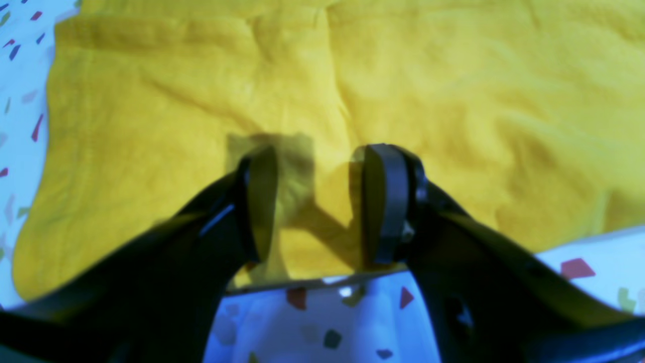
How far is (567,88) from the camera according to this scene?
0.138m

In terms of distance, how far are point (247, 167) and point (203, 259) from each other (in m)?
0.032

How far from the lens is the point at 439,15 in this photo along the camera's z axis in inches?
5.97

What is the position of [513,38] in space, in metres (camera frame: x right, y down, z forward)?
(0.102, -0.080, 0.148)

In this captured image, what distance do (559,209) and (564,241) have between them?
1.4 centimetres

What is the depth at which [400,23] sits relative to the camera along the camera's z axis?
0.153 m

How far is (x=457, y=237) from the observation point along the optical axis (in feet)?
0.235

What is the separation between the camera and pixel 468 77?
0.142 m

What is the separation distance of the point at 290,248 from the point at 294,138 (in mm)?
54

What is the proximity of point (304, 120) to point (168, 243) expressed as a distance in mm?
95

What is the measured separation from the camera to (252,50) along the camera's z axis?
158 millimetres

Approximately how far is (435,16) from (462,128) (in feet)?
0.227

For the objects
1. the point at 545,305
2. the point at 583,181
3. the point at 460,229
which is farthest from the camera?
the point at 583,181

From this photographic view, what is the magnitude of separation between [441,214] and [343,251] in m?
0.057

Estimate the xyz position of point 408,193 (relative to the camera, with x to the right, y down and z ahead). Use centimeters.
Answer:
(2.5, 0.3, 8.4)

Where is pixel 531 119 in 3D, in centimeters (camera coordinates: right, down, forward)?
(9.9, -3.2, 13.3)

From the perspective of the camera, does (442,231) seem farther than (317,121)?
No

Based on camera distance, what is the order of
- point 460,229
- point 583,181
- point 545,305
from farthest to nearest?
1. point 583,181
2. point 460,229
3. point 545,305

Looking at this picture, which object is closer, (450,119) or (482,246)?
(482,246)

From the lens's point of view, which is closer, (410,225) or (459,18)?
(410,225)

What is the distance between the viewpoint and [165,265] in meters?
0.061

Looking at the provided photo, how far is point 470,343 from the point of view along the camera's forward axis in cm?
6.7

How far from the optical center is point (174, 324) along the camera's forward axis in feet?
0.213
